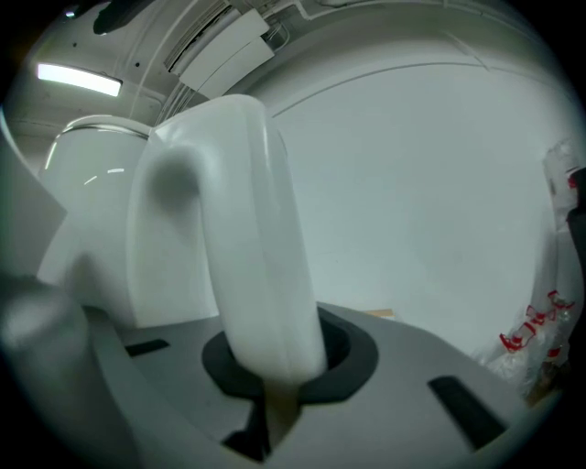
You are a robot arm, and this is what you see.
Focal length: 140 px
> Judge whether the surface at <345, 148> lies more than 1500mm away from the camera. Answer yes or no.
No
> What distance separates the surface at <333, 264> from the camera? Answer in a sentence.
From the viewpoint of this photo, the surface at <333, 264> is 657mm away.
> Could you estimate how far the surface at <387, 178> is from the camera? Answer in a sentence.
Measured from the camera, the surface at <387, 178> is 543mm away.
> What's the depth to the surface at <379, 212>? Answer in a sentence.
In camera coordinates, the surface at <379, 212> has a depth of 563mm.
> Next: the surface at <359, 167> or the surface at <406, 201>, which is closer to the camera? Answer in a sentence.
Of the surface at <406, 201> and the surface at <359, 167>, the one nearer the lens is the surface at <406, 201>.
> Can you tell how far the surface at <353, 208> is from the camera? Answer in a sentence.
The camera is separated from the surface at <353, 208> by 620mm.
